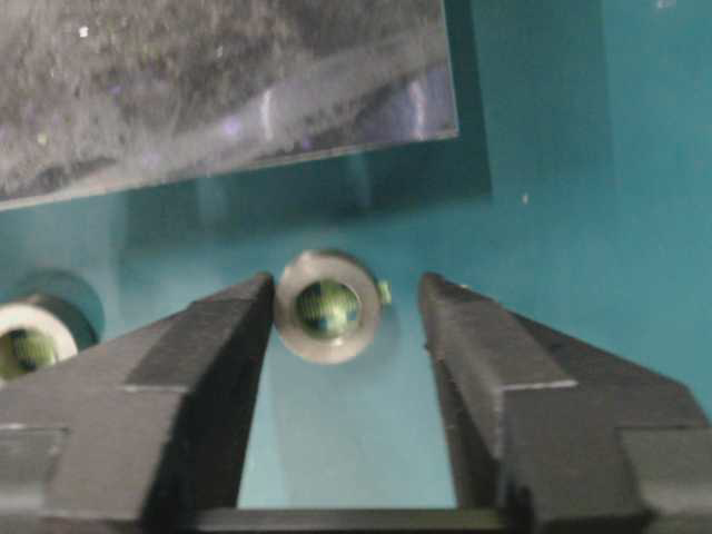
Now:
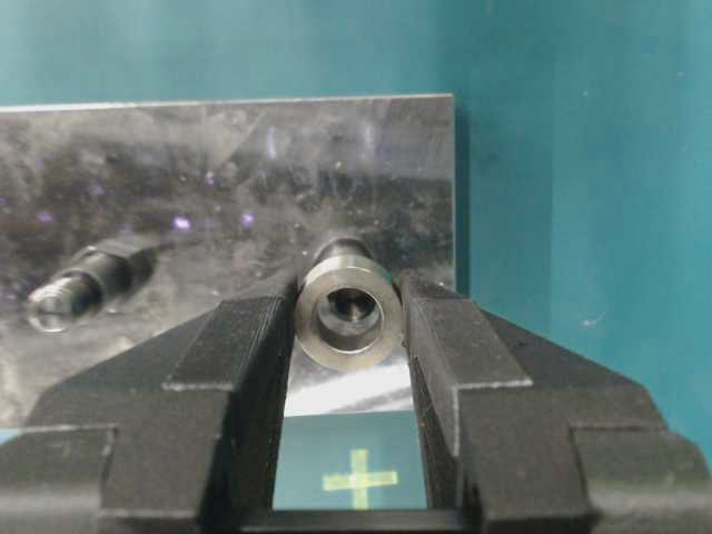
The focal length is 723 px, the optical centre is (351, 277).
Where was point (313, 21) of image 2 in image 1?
out of view
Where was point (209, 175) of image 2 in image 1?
out of view
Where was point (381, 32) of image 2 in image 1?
out of view
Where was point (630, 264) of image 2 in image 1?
out of view
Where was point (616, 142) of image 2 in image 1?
out of view
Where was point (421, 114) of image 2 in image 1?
out of view
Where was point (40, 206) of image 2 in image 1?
out of view
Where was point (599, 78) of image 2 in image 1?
out of view
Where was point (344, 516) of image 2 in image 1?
on the gripper
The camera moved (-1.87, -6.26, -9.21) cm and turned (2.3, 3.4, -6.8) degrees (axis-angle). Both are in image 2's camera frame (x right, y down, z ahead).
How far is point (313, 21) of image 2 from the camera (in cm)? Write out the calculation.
In image 1: out of view, so can't triangulate
Depth by eye ~ 23.5 cm
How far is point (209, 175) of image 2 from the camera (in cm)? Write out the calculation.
In image 1: out of view, so can't triangulate
Depth by eye ~ 21.8 cm
